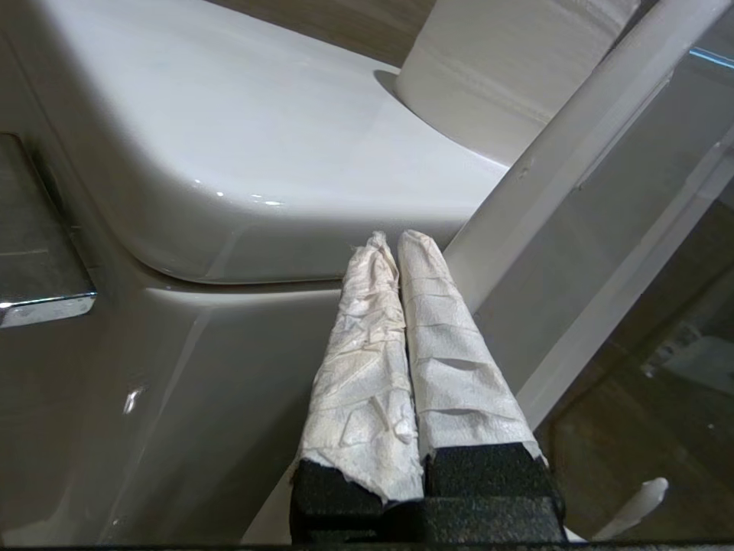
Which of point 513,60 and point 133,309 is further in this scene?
point 513,60

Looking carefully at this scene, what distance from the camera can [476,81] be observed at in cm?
24.3

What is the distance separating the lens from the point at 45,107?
15.3 cm

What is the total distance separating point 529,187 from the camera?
0.406ft

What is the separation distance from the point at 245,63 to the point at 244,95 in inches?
1.54

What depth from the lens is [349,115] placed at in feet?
0.680

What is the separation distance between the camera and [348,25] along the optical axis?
41.8cm

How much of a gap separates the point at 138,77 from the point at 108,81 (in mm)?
11

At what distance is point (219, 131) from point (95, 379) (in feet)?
0.289

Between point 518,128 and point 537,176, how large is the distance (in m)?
0.146

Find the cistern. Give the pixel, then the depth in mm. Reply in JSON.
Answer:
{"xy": [286, 130], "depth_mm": 163}

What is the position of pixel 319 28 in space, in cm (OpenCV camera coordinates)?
(-4.0, -20.2, 40.5)

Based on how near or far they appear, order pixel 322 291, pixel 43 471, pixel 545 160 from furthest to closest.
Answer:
pixel 43 471 > pixel 322 291 > pixel 545 160

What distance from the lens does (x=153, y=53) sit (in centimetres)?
16.2

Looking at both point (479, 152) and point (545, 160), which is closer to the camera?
point (545, 160)

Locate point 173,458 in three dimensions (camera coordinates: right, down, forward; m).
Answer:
(-0.070, 0.066, 0.174)

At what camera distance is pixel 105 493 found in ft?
0.575

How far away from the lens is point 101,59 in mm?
142
